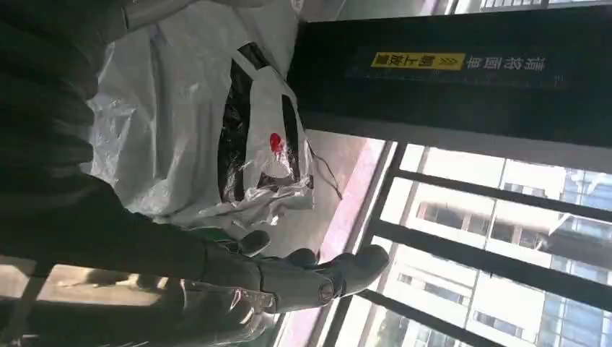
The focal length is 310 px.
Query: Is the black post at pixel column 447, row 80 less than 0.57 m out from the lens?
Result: Yep.
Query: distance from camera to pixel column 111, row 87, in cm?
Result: Approx. 23.1 cm.
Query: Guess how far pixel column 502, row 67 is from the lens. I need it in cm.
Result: Approx. 27.7 cm.
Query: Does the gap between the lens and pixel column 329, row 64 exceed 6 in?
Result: Yep.
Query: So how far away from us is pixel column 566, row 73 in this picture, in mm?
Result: Approx. 251 mm.
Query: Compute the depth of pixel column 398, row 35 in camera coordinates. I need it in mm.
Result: Approx. 347 mm.
